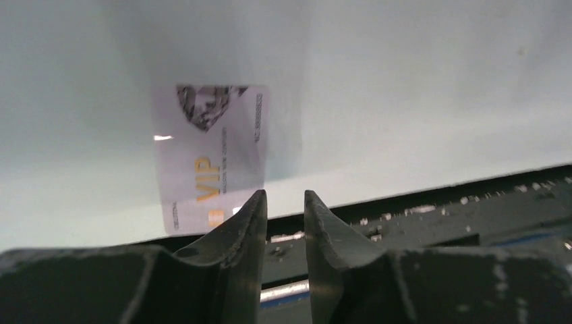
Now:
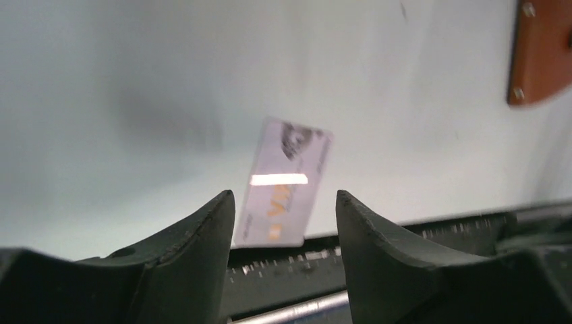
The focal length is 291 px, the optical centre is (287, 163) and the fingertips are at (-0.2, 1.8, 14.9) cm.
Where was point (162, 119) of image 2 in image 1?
out of view
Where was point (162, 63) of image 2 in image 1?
out of view
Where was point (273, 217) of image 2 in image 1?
[206, 202]
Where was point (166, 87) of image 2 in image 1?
out of view
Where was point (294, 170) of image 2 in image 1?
[217, 142]
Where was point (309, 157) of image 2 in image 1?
[236, 123]
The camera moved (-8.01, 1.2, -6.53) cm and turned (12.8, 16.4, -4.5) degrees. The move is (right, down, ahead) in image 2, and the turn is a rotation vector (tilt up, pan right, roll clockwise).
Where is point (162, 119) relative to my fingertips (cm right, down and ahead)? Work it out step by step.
Match in image 1: out of view, so can't triangulate
Depth by eye ≈ 14.6 cm
Right of the camera = (x - centre x) × depth / focal length = (162 - 287) × 14.6 / 291 = -6.3 cm
Down from the camera = (y - centre y) × depth / focal length = (119 - 163) × 14.6 / 291 = -2.2 cm
From the fingertips = (right, down, depth) - fingertips = (-6.3, -2.2, 14.6) - (-0.2, 1.8, 14.9) = (-6.1, -4.0, -0.3) cm
Between the fingers? no
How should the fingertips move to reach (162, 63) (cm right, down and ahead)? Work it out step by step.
Match in image 1: out of view, so can't triangulate
Depth by eye ≈ 13.9 cm
Right of the camera = (x - centre x) × depth / focal length = (162 - 287) × 13.9 / 291 = -6.0 cm
Down from the camera = (y - centre y) × depth / focal length = (63 - 163) × 13.9 / 291 = -4.8 cm
From the fingertips = (right, down, depth) - fingertips = (-6.0, -4.8, 13.9) - (-0.2, 1.8, 14.9) = (-5.8, -6.6, -1.0) cm
Between the fingers? no
